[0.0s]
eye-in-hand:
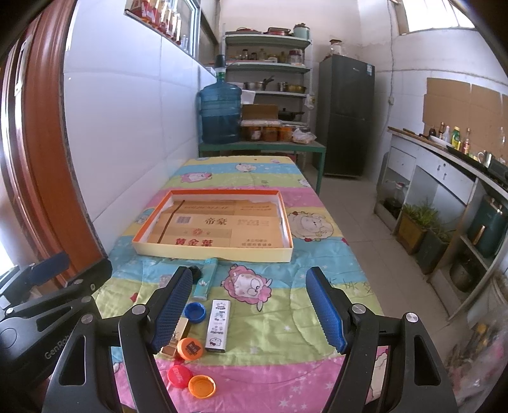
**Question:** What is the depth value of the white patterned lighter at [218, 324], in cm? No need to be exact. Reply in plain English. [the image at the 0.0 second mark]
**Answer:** The camera depth at the white patterned lighter at [218, 324] is 22 cm.

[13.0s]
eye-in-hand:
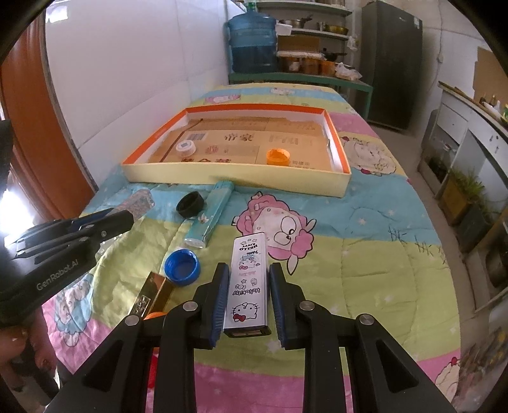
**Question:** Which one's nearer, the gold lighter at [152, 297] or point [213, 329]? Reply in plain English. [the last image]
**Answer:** Of the gold lighter at [152, 297] and point [213, 329], the shallower in depth is point [213, 329].

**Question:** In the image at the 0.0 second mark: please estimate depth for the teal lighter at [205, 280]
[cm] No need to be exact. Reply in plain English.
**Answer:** By my estimate, the teal lighter at [205, 280] is 29 cm from the camera.

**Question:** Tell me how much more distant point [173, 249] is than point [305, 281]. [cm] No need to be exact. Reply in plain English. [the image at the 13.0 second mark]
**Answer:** Depth-wise, point [173, 249] exceeds point [305, 281] by 3 cm.

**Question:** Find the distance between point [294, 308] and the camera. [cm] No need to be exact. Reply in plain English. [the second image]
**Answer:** By my estimate, point [294, 308] is 8 cm from the camera.

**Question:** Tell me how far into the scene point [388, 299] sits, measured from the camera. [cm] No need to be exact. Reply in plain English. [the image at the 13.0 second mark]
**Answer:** Along the camera's viewing axis, point [388, 299] is 13 cm out.

